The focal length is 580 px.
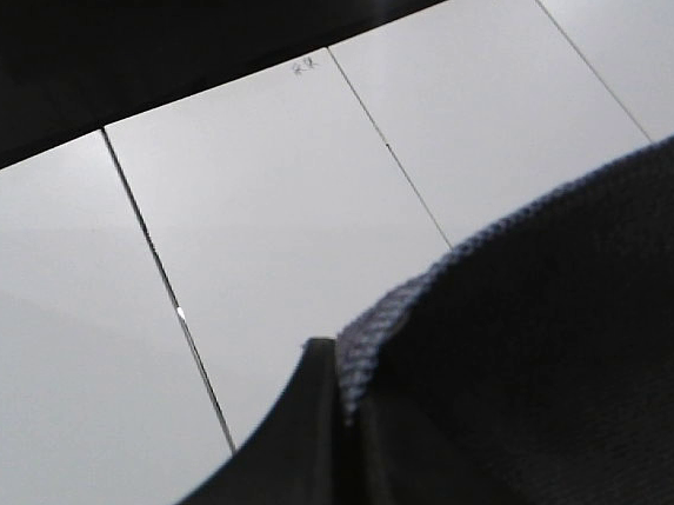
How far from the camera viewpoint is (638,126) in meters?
1.009

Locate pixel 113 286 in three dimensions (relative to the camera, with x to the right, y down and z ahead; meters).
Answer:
(-0.320, 0.048, 0.839)

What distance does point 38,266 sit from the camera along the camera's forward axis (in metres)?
0.841

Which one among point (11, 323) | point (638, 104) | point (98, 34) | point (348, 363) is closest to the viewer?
point (348, 363)

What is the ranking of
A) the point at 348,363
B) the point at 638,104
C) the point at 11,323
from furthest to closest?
1. the point at 638,104
2. the point at 11,323
3. the point at 348,363

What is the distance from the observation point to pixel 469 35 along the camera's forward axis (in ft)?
3.424

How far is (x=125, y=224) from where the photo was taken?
2.858 feet

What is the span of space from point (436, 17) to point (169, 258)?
645 millimetres

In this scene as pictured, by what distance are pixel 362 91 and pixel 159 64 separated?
1545 millimetres

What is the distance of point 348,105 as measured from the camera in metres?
0.973

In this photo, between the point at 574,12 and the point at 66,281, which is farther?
the point at 574,12

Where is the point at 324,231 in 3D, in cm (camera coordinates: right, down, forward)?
(-2.0, -3.3, 89.1)

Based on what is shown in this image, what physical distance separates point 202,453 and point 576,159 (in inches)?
29.13

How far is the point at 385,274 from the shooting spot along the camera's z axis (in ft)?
2.872

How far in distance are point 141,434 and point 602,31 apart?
1038mm

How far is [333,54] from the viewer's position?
100.5 cm

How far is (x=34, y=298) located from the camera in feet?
2.709

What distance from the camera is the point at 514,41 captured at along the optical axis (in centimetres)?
104.9

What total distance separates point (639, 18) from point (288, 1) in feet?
5.009

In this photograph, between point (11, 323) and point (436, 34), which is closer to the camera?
point (11, 323)

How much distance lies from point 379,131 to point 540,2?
433 millimetres

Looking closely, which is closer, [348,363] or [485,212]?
[348,363]

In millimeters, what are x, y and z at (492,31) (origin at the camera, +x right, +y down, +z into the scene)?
(284, -405, 1052)
